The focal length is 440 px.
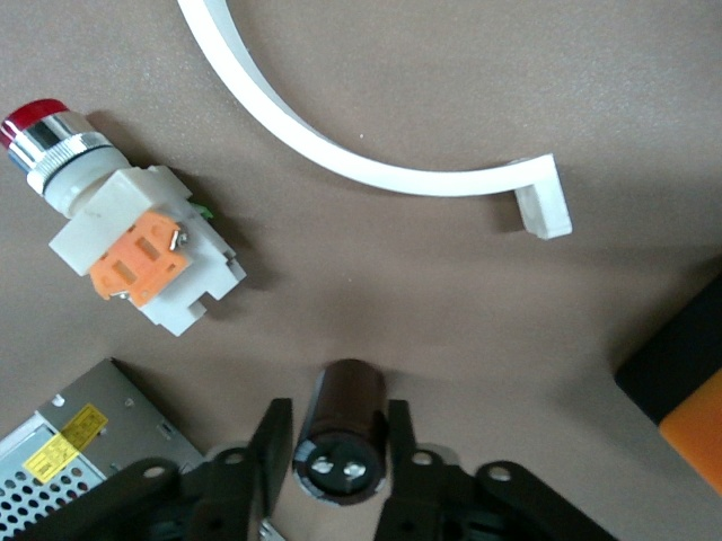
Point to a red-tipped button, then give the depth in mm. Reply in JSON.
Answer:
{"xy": [135, 242], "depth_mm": 135}

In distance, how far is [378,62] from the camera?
0.472ft

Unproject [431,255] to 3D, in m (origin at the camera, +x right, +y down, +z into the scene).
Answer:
(0.025, -0.007, 0.162)

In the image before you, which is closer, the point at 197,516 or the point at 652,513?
the point at 197,516

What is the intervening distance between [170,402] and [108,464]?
0.117 ft

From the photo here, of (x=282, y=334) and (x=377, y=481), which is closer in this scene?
(x=377, y=481)

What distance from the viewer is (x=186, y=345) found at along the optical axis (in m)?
0.177

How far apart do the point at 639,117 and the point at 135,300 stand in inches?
6.95

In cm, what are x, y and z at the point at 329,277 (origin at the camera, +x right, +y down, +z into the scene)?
(-1.3, 0.1, 16.6)

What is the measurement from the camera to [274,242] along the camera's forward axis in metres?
0.163

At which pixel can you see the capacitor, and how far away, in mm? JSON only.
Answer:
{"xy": [342, 434], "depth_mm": 129}

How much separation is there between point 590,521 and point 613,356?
0.093 meters

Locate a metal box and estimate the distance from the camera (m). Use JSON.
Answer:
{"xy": [68, 445], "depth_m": 0.146}

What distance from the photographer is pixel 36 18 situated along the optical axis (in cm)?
14.6

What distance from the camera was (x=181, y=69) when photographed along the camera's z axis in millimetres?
148

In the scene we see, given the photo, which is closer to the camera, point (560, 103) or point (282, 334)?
point (560, 103)

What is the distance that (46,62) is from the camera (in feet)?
0.491

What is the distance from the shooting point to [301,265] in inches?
6.50

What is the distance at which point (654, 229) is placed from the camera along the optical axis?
0.155 m

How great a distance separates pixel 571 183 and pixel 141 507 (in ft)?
0.522
